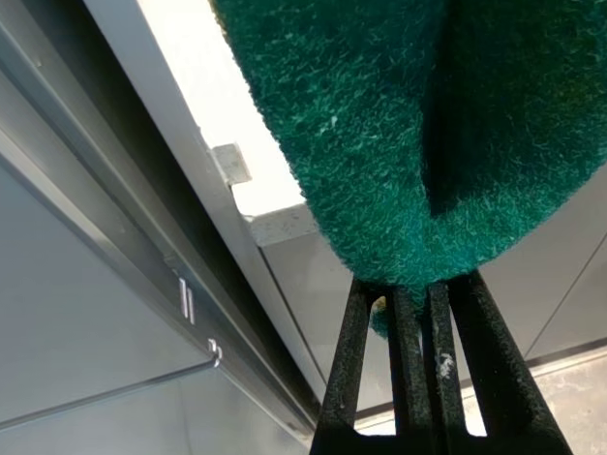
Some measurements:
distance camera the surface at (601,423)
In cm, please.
101.9 centimeters
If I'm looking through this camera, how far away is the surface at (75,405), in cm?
43.3 centimeters
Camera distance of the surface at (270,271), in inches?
19.0 inches
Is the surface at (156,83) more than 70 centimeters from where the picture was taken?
no
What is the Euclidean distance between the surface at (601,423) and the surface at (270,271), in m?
0.817 meters
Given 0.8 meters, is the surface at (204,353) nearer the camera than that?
yes
